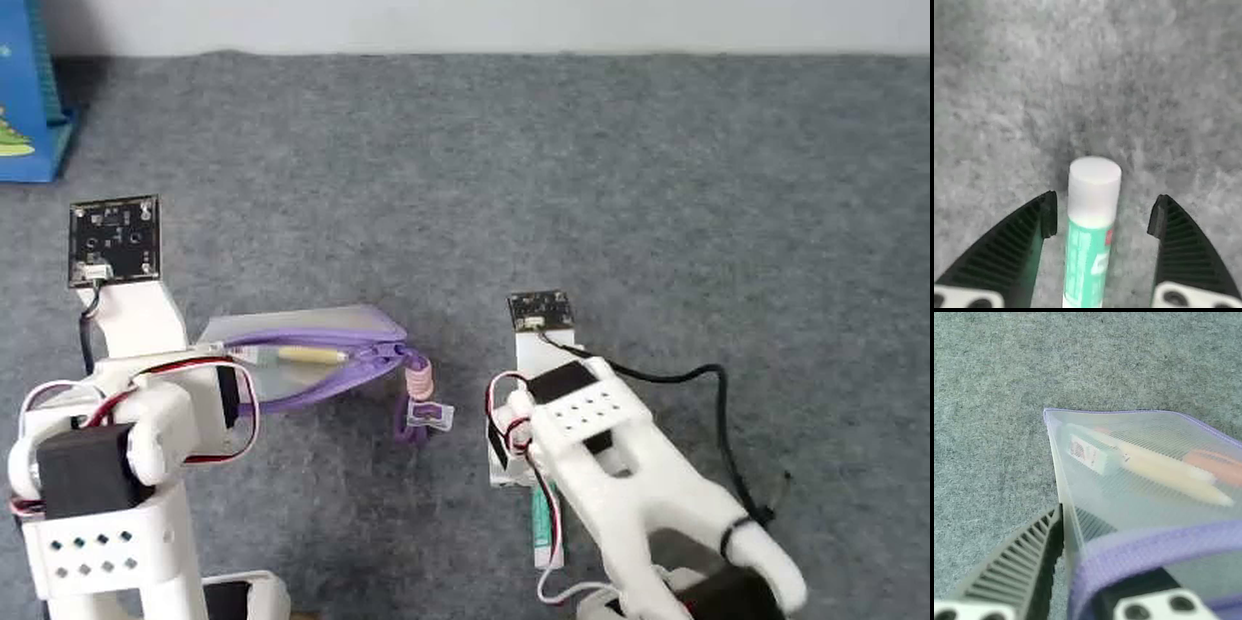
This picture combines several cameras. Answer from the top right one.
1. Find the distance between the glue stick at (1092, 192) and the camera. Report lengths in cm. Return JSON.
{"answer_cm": 10.7}
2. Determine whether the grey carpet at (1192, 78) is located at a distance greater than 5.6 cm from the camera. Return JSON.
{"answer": true}
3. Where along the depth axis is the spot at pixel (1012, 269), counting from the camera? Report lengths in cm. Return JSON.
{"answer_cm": 8.7}
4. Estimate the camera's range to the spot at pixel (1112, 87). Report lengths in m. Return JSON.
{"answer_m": 0.112}
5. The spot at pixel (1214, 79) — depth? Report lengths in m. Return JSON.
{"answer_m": 0.112}
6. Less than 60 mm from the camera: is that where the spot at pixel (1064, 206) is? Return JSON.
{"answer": false}
